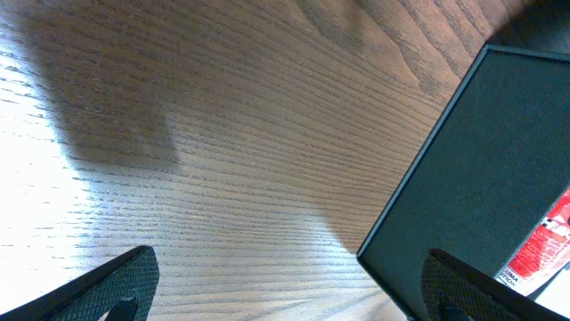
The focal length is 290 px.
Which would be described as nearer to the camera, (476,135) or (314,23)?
(314,23)

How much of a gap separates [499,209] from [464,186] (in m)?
0.02

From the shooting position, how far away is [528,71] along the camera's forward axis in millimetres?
165

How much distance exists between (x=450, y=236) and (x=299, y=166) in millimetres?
108

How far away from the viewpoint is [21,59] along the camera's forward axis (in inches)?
3.53

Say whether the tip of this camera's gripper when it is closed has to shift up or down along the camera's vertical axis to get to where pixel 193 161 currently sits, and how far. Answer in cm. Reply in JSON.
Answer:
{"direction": "up", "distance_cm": 3.3}

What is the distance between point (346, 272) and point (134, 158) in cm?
19.4

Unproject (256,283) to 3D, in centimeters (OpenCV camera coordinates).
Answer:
(-2.1, 8.3, 19.5)

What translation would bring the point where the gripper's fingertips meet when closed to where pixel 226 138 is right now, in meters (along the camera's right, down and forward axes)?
(-0.027, -0.044, 0.040)

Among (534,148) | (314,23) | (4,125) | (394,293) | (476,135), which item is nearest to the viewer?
(4,125)

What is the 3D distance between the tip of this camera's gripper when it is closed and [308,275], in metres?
0.14

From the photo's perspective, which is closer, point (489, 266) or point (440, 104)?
point (489, 266)

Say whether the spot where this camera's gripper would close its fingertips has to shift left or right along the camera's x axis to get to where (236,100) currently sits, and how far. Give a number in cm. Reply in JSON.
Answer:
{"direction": "left", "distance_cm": 2.2}

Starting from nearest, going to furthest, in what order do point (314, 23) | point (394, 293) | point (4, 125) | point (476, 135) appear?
point (4, 125) → point (314, 23) → point (476, 135) → point (394, 293)

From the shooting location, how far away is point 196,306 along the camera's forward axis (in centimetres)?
17.8

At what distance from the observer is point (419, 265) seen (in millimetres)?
195

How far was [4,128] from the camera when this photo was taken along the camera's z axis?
3.75 inches

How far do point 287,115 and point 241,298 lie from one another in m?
0.13

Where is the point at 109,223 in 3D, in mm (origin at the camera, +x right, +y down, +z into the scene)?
(-79, 28, 127)

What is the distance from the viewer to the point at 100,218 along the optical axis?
12.5cm

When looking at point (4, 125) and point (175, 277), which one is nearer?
point (4, 125)

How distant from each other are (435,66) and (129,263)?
7.46 inches

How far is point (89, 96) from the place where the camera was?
10.2 centimetres

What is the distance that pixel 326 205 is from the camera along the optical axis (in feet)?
0.63

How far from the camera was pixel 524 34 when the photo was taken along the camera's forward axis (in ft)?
0.68

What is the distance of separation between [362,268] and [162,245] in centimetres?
17.6

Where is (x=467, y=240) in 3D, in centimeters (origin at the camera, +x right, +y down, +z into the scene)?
(10.9, 4.8, 17.4)
